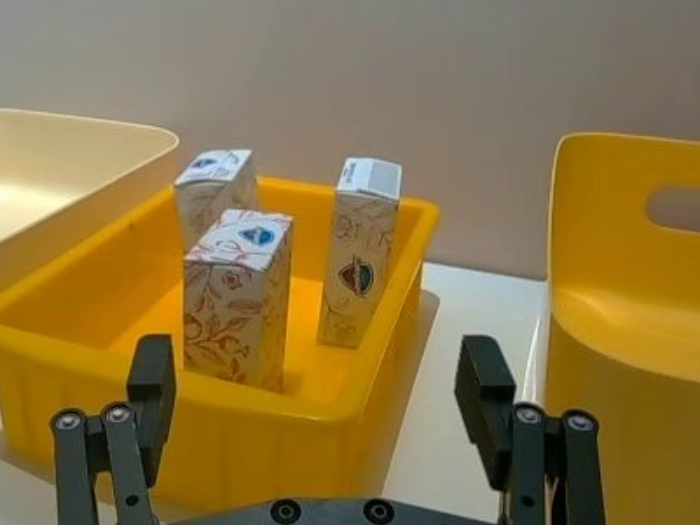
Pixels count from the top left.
1. Determine whether the point at (295, 98) is positioned at a distance of less than 30 centimetres from the camera.
no
2. Is distance camera to the point at (515, 70) smaller than 64 centimetres?
yes
3. what's the real distance the point at (369, 93) to the point at (482, 274)
roughly 16.2 centimetres
4. Okay, the point at (447, 508) versus the point at (369, 93): which one's closer to the camera?
the point at (447, 508)
5. From where this photo was taken, how far away is the point at (482, 274)?
roughly 53.5 centimetres
6. I'd like the distance from the camera to the point at (632, 204).
roughly 46.9 centimetres
7. Estimate how far from the lens the point at (437, 306) is.
roughly 48.5 centimetres
